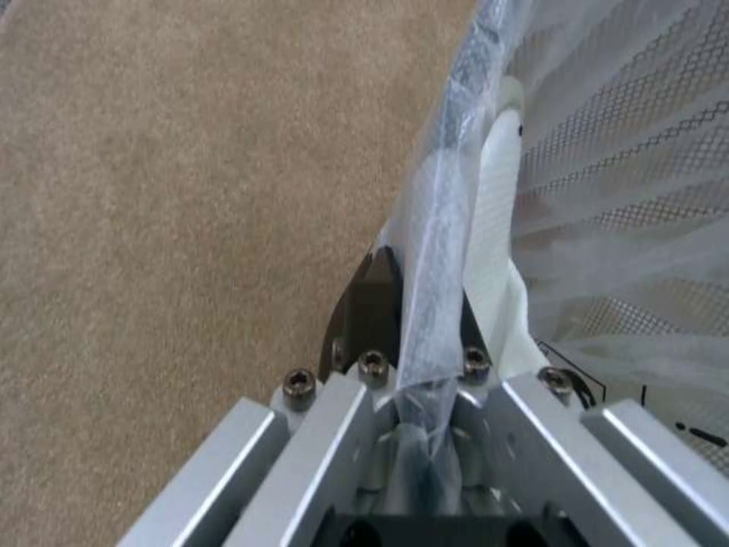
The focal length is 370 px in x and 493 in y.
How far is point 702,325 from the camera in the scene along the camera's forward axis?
0.195m

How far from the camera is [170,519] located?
0.201ft

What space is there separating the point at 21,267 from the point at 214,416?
208 millimetres

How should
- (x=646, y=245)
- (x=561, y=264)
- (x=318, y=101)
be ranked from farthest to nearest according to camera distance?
(x=318, y=101), (x=561, y=264), (x=646, y=245)

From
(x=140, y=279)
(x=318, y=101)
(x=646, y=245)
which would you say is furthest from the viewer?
(x=318, y=101)

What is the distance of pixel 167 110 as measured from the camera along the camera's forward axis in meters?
0.424

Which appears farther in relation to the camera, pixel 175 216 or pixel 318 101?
pixel 318 101

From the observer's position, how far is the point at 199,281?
37.0 centimetres

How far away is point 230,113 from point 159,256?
15.6 centimetres

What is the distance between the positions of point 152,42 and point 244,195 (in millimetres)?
200

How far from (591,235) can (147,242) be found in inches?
15.29

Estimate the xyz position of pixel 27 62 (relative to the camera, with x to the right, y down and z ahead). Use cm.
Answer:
(-37.3, -17.8, 40.4)

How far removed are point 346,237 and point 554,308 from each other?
0.229 metres

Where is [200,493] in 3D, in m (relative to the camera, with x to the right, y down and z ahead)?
(-0.029, 0.029, 0.065)

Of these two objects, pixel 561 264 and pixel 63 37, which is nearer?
pixel 561 264

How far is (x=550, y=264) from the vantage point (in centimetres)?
25.5

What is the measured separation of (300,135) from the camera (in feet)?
1.484

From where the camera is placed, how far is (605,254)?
0.748ft

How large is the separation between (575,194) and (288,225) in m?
0.283

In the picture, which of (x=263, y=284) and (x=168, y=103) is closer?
(x=263, y=284)

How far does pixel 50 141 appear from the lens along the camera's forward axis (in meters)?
0.382

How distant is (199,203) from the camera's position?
15.61 inches

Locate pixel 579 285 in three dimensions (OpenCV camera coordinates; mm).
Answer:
(143, 4, 245)
